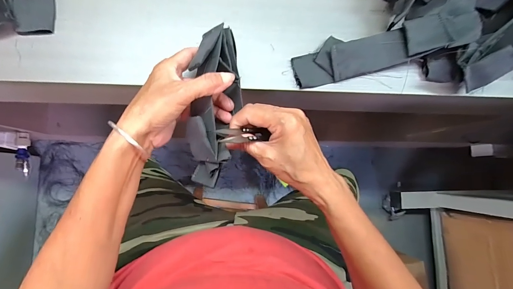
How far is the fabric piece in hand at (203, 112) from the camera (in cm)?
29.8
